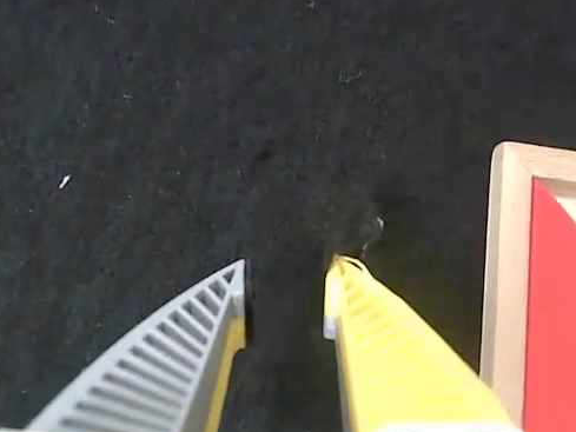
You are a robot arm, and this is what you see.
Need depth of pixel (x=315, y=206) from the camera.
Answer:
About 15.9 centimeters
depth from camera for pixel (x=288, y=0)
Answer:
About 17.0 centimeters
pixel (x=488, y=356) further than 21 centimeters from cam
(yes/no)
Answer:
No
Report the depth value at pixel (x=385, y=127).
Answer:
About 16.5 centimeters
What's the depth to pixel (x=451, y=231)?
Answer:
About 16.2 centimeters
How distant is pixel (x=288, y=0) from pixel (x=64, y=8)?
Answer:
About 7.0 centimeters
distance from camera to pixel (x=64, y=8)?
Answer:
About 16.3 centimeters
